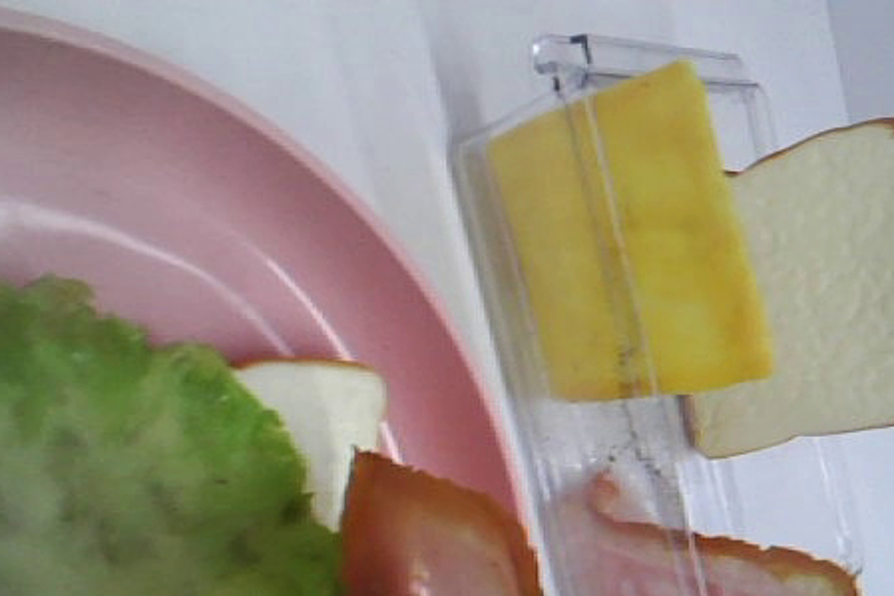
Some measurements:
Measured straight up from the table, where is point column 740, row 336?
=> Its height is 0.08 m.
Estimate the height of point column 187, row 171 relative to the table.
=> Its height is 0.02 m.
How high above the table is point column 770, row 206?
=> Its height is 0.05 m.
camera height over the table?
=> The camera is at 0.18 m.
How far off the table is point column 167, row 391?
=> Its height is 0.03 m.
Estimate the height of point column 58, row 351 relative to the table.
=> Its height is 0.03 m.
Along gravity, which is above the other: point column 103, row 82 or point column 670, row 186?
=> It's point column 670, row 186.
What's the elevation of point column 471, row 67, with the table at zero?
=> Its height is 0.00 m.
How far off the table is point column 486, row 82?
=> It's 0.00 m up.
